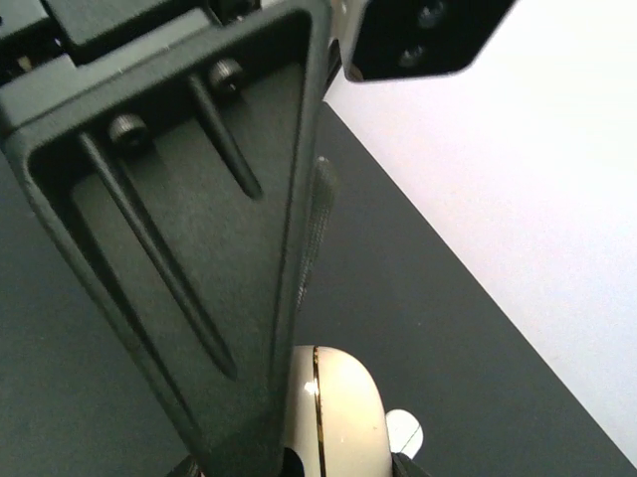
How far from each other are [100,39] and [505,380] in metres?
0.590

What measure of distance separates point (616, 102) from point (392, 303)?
0.370 meters

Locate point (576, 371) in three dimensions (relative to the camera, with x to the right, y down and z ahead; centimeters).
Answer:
(36.0, 18.6, 62.6)

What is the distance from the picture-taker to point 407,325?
52.6 centimetres

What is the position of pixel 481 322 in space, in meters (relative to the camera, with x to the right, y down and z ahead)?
(0.224, 0.117, 0.612)

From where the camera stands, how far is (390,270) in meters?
0.585

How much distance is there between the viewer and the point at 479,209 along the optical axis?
0.694 meters

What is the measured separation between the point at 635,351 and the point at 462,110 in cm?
40.6

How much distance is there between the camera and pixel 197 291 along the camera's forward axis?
7.8 centimetres

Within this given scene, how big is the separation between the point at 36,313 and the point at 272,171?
1.040 feet

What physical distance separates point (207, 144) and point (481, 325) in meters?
0.595

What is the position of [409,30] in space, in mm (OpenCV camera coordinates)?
(24, -56, 117)

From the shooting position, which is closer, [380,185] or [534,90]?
[534,90]

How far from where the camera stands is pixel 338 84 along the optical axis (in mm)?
862

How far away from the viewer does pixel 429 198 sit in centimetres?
75.5

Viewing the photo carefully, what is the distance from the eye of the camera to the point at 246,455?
0.250 ft

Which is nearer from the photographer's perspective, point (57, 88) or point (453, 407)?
point (57, 88)

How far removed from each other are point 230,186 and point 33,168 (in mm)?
33

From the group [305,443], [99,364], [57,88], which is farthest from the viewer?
[99,364]

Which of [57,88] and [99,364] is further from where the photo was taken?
[99,364]

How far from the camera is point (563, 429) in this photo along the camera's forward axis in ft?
1.794

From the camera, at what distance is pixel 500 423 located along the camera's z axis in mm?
494

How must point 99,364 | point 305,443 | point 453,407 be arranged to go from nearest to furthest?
point 305,443 → point 99,364 → point 453,407
